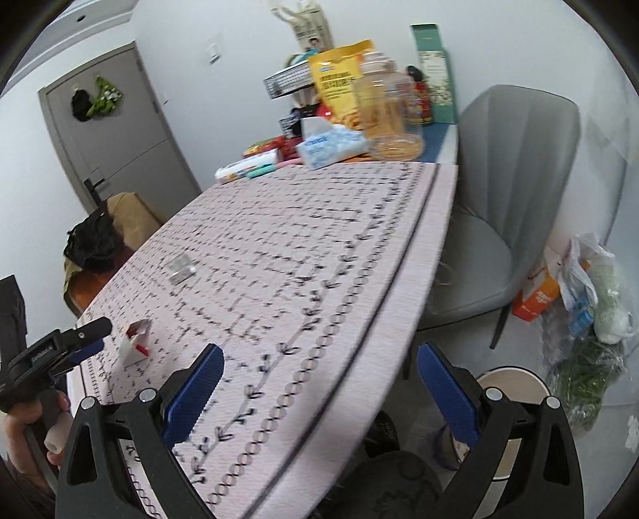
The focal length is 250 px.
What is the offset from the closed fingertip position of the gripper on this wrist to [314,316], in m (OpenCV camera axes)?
(-0.006, 0.002, 0.090)

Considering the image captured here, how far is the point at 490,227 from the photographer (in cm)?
63.6

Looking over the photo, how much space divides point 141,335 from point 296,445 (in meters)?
0.25

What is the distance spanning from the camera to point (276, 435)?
0.488 feet

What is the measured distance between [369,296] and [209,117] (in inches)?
61.52

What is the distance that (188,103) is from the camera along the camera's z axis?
1.15 m

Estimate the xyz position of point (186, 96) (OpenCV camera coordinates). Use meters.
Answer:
(-0.872, -1.159, 1.109)

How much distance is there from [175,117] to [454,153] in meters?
1.84

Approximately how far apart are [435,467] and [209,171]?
2.11 metres

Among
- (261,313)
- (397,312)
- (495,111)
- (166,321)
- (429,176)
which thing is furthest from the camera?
(495,111)

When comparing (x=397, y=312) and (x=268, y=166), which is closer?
(x=397, y=312)

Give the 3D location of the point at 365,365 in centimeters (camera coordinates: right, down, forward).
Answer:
(3.5, 6.9, 17.4)

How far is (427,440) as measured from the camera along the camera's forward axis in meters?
0.64

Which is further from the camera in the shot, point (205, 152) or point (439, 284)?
point (205, 152)

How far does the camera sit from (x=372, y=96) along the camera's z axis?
0.36 metres

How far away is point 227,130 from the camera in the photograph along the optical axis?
1202mm

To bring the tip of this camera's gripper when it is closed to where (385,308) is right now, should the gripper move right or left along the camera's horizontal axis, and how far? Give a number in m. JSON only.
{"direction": "right", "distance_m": 0.056}

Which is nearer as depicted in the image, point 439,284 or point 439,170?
point 439,170

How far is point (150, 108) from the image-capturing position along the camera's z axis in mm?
1215

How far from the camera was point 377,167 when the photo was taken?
424 mm

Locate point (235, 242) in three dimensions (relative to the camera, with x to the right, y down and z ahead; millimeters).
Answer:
(-131, -50, 366)

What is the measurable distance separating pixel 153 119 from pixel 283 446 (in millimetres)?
2145

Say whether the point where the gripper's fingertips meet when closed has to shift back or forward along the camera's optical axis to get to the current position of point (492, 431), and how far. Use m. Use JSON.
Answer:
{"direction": "back", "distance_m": 0.083}

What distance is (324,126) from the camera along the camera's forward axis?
46.8cm

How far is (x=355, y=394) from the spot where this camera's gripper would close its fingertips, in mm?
63

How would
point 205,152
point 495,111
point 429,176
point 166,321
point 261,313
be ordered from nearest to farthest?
point 261,313
point 166,321
point 429,176
point 495,111
point 205,152

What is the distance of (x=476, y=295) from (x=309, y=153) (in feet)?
1.63
